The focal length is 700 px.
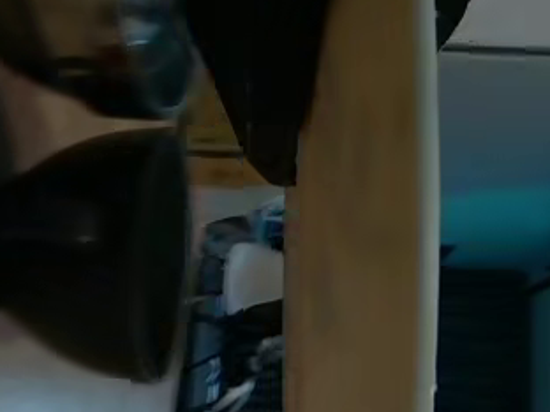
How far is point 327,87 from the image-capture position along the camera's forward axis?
0.071m

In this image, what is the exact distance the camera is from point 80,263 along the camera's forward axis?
0.633ft

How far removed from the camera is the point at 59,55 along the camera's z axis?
159mm

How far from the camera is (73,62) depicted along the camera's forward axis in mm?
161

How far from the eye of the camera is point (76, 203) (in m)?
0.196

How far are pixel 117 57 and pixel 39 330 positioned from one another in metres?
0.096

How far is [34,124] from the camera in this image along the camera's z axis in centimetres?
25.8

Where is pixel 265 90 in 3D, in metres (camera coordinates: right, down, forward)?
(-0.001, -0.012, 0.075)

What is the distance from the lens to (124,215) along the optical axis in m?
0.194

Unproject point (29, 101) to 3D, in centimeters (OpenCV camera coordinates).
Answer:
(-9.0, -3.8, 25.2)

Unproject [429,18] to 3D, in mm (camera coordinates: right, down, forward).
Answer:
(12, -15, 57)

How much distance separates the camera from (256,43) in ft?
0.233

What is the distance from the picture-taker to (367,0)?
6.2 cm

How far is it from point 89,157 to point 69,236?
2.8cm
